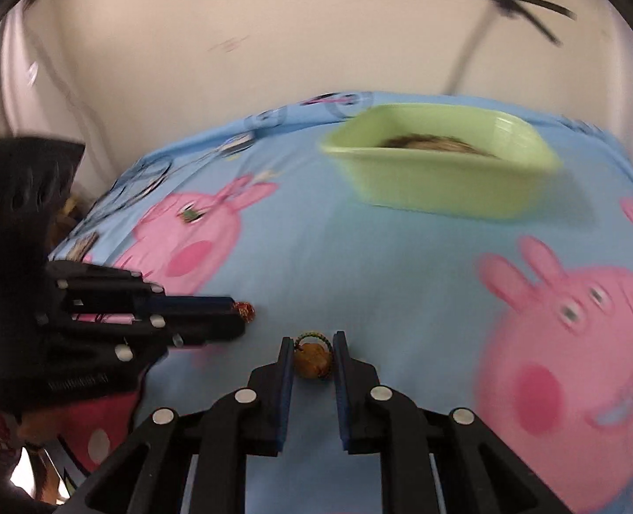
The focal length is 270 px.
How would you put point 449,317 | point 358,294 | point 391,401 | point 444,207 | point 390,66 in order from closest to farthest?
1. point 391,401
2. point 449,317
3. point 358,294
4. point 444,207
5. point 390,66

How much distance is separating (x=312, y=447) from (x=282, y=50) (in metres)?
0.54

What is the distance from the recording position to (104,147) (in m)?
0.60

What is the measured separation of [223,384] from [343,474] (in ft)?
0.24

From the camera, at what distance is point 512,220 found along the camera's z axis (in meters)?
0.16

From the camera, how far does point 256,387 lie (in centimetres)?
7.8

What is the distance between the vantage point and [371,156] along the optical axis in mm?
158

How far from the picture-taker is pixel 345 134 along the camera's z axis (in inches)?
8.51

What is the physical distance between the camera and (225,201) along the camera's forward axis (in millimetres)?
277

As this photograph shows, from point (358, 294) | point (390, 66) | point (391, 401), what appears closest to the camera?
point (391, 401)

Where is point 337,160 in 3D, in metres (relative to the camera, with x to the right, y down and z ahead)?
(0.015, -0.068, 0.182)

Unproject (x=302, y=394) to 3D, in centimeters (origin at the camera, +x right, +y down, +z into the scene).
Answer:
(-0.6, 6.2, 11.1)

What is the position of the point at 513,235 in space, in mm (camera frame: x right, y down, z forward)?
(134, -17, 148)

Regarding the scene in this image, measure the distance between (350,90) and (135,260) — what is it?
41.7cm

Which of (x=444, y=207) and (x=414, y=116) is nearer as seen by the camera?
(x=444, y=207)

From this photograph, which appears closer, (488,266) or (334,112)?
(488,266)

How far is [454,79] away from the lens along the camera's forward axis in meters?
0.33

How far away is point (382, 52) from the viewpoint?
1.118 feet

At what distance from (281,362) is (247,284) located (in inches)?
3.53

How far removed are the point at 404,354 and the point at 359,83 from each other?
443 millimetres

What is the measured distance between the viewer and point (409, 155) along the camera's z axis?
0.14 meters

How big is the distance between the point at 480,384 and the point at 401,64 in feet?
1.50

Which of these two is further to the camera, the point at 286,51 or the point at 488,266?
the point at 286,51
